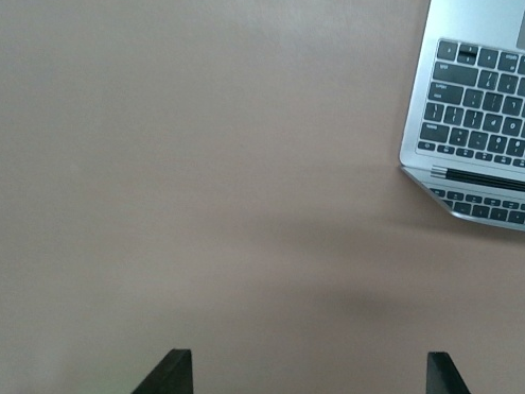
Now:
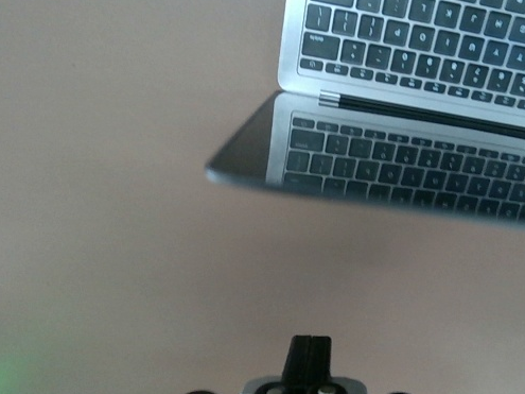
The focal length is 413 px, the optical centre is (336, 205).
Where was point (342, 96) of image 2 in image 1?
[448, 169]
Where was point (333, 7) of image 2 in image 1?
[445, 105]
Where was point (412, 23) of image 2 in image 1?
[504, 116]
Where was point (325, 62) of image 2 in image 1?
[437, 144]
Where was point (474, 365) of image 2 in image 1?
out of view
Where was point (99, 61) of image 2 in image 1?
[261, 142]
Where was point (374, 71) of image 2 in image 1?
[475, 151]
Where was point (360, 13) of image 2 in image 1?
[465, 108]
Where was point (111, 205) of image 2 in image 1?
[251, 256]
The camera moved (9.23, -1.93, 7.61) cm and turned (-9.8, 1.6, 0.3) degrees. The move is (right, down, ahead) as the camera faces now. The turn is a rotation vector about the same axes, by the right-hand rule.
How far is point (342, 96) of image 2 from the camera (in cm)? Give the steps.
Match in image 1: (448, 169)
Lens distortion: small
Corrected for the turn = (448, 169) rotated by (9.8, -1.6, -0.3) degrees = (438, 96)
Disparity in x = 438 - 342 = 96 px
Pixels from centre = 438 - 336 = 102 px
Depth = (focal length * move right - pixels from centre * move ahead) / disparity = (413 * 9.23 - 102 * 7.61) / 96 = (3811.99 - 776.22) / 96 = 3035.77 / 96 = 31.6 cm
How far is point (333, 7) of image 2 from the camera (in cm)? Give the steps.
Match in image 1: (445, 105)
Lens distortion: small
Corrected for the turn = (445, 105) rotated by (9.8, -1.6, -0.3) degrees = (438, 27)
Disparity in x = 438 - 333 = 105 px
Pixels from centre = 438 - 336 = 102 px
Depth = (focal length * move right - pixels from centre * move ahead) / disparity = (413 * 9.23 - 102 * 7.61) / 105 = (3811.99 - 776.22) / 105 = 3035.77 / 105 = 28.9 cm
